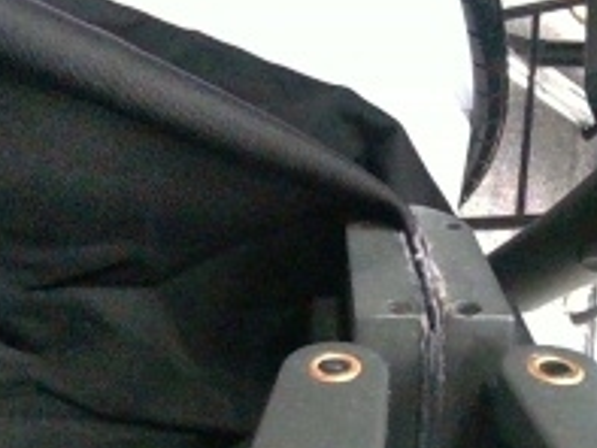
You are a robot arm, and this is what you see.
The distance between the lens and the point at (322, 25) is 18.9cm.
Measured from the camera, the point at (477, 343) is 8.3cm away.
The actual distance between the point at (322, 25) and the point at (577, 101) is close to 130.0cm.
